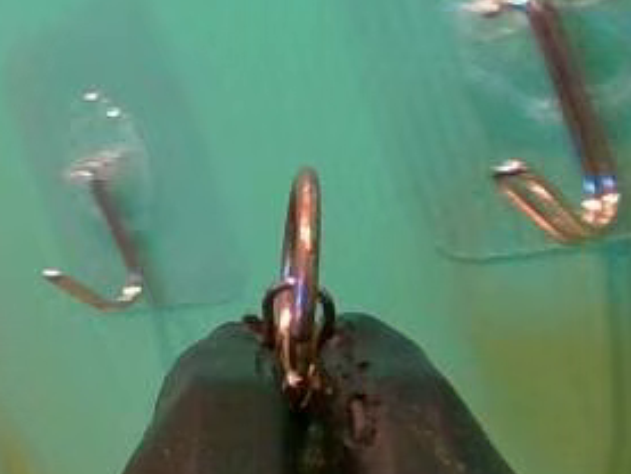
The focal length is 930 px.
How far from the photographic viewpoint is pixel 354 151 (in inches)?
6.26

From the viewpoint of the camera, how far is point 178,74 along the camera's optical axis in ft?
0.596

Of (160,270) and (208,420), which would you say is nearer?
(208,420)

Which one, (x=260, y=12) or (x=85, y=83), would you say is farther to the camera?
(x=85, y=83)

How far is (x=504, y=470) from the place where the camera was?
0.236 feet

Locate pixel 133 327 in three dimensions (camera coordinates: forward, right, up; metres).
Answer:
(0.221, -0.045, -0.022)

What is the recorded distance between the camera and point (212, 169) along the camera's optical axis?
0.184m

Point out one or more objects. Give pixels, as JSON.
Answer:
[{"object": "metal key ring", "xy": [301, 247]}]

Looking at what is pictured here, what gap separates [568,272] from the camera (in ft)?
0.457

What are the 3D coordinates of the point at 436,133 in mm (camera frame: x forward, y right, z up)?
(147, 18, 16)

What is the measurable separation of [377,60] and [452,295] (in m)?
0.040

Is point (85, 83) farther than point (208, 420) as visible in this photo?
Yes

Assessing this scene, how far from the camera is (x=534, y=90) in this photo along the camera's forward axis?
13.3 centimetres

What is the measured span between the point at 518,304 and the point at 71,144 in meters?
0.115

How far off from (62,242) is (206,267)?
0.054m

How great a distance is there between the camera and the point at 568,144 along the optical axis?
0.433 ft

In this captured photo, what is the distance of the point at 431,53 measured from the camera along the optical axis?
142 mm
